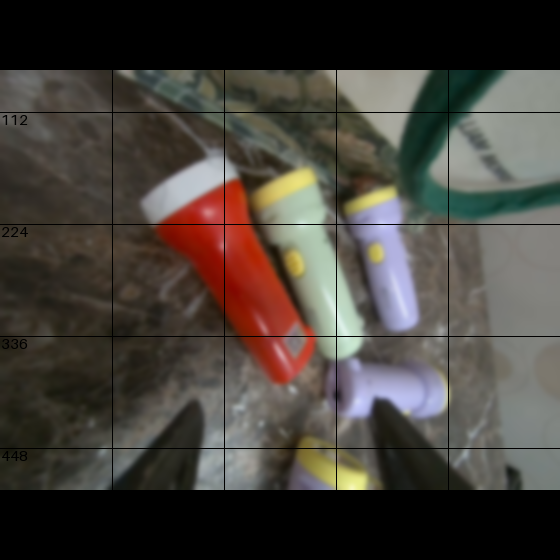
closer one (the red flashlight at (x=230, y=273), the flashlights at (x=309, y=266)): red flashlight
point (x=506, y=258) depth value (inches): 18.3
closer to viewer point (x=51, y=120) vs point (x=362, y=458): point (x=51, y=120)
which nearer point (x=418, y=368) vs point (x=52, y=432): point (x=52, y=432)
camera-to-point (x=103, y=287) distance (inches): 4.5
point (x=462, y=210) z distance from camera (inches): 4.7
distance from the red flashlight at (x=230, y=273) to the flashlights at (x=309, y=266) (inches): 2.1
